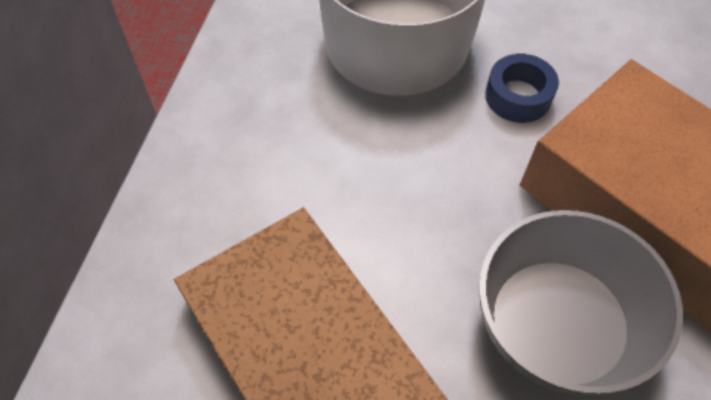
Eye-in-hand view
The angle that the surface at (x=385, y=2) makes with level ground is 0 deg.
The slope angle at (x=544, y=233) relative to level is 74 deg.
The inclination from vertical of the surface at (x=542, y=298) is 90 deg.
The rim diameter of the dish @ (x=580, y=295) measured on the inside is 10.6 cm.
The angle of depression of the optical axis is 57 deg.
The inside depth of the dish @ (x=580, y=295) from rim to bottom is 3.9 cm.
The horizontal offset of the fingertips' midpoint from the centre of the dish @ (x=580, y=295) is 19.2 cm.
